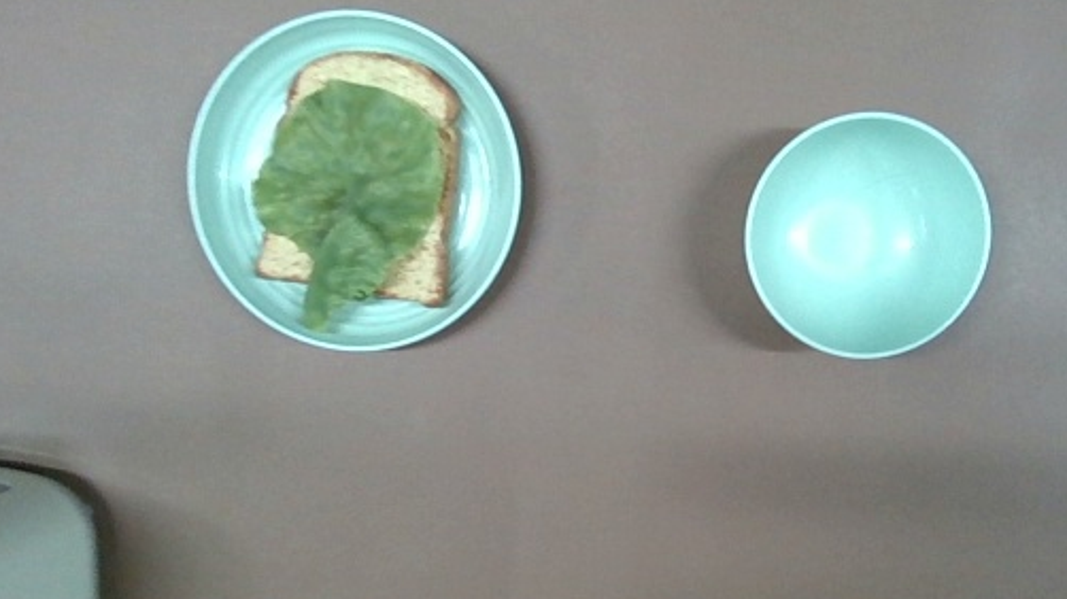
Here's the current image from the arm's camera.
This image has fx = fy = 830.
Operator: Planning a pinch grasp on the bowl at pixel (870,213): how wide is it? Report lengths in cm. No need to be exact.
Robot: 14
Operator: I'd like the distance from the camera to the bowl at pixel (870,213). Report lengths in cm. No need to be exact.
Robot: 49
